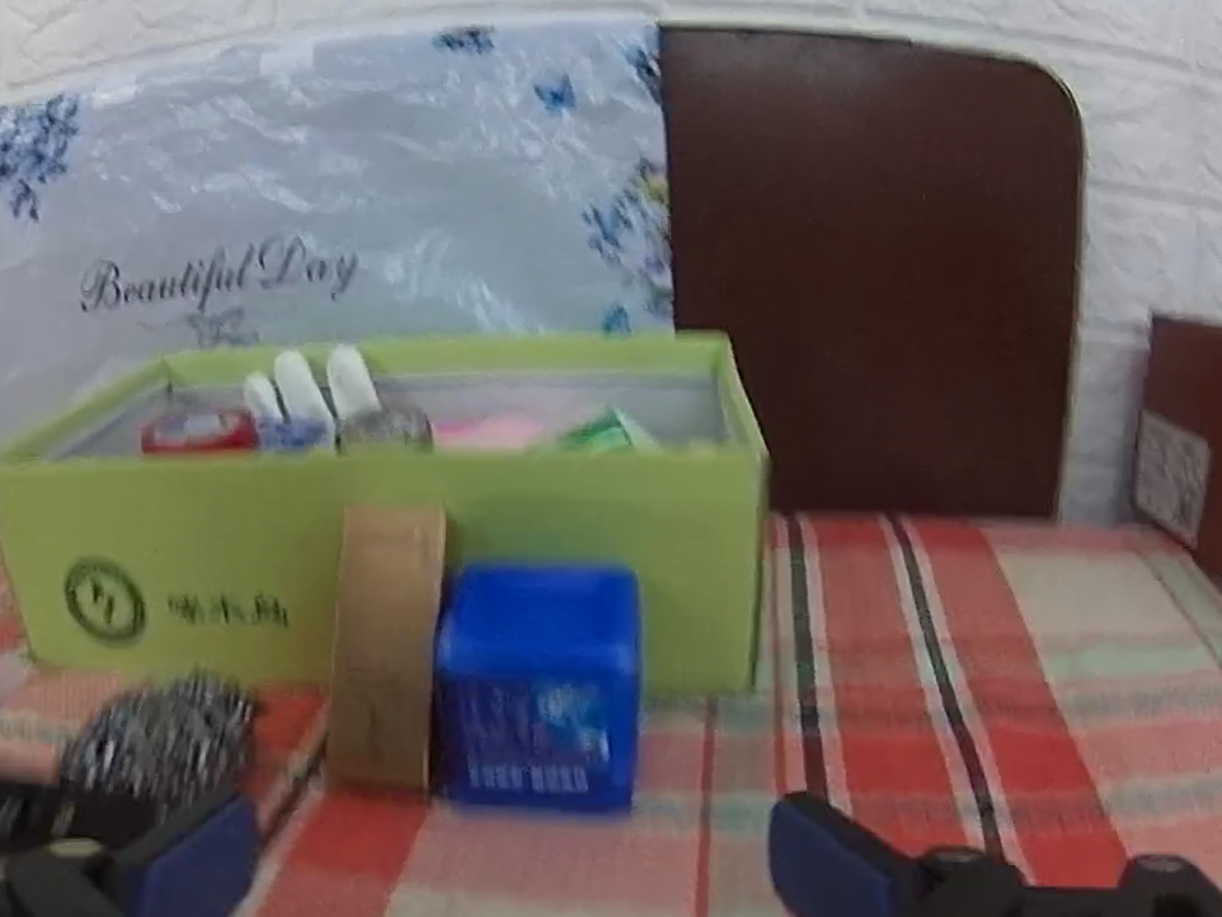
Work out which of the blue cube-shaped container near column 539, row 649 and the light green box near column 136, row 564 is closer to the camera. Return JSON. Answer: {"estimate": "blue cube-shaped container"}
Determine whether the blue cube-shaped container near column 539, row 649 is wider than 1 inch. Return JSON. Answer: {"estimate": true}
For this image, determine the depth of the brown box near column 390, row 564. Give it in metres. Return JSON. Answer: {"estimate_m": 0.271}
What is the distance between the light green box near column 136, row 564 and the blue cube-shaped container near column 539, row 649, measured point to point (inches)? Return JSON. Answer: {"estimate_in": 6.3}
